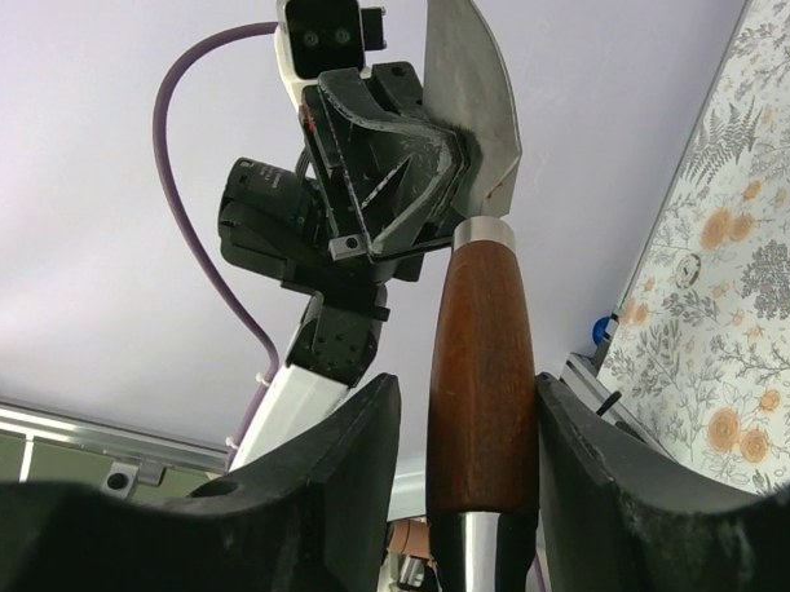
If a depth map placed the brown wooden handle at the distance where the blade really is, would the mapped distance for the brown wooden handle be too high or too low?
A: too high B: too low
A
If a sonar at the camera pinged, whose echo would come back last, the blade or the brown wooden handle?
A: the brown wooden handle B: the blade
B
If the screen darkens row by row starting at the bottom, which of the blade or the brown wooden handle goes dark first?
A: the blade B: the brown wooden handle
B
